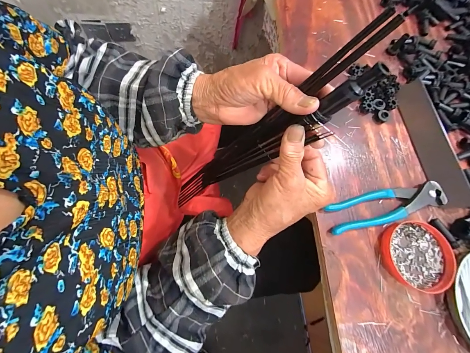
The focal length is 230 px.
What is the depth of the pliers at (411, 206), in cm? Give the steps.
Edges: (330, 229), (447, 201)
Real size across the view ~ 16.1 cm
Size in the image = sqrt((447 - 330)**2 + (229 - 201)**2) = 120 px
Distance = focal length * real size / size in the image = 230 * 16.1 / 120 = 30.9 cm
